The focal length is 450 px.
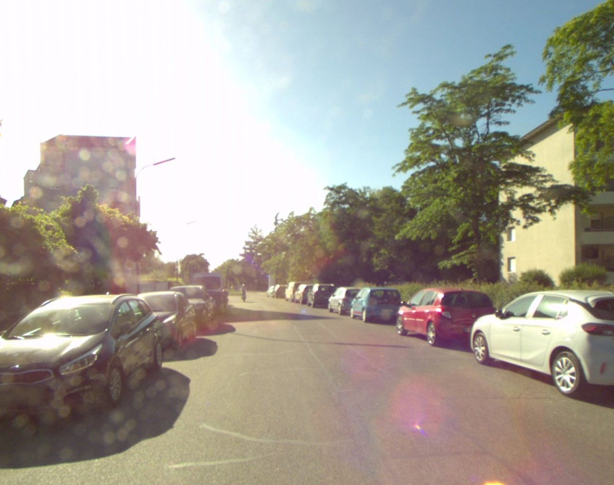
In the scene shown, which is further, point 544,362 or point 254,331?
point 254,331

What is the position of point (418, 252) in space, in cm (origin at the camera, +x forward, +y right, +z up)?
(5105, 1231, -134)

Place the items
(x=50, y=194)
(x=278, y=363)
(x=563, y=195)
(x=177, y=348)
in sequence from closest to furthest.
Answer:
(x=278, y=363) < (x=177, y=348) < (x=563, y=195) < (x=50, y=194)

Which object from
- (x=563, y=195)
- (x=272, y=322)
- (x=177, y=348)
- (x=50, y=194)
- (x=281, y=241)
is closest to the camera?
(x=177, y=348)

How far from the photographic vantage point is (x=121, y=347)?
6.26m

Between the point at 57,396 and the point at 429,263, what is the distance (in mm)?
50676

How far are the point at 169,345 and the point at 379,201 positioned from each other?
43.3m

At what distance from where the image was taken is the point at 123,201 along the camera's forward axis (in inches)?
1886

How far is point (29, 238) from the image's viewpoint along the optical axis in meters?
15.6

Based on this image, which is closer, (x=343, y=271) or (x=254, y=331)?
(x=254, y=331)

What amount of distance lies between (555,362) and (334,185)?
4734 centimetres

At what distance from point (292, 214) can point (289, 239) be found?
276 inches

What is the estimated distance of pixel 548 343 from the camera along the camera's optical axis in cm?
645

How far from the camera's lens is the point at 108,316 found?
6553mm

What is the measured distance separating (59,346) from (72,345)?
0.19m

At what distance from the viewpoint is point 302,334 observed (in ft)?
47.4

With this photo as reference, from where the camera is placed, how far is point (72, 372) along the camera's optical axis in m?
4.99

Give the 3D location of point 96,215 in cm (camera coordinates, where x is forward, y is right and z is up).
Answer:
(2169, -1044, 129)

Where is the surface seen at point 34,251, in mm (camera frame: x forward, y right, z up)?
(16005, -10127, -346)

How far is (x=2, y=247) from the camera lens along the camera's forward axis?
578 inches

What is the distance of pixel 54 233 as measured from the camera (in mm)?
19597

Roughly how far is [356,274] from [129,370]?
47.5 metres

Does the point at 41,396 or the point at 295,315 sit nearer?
the point at 41,396
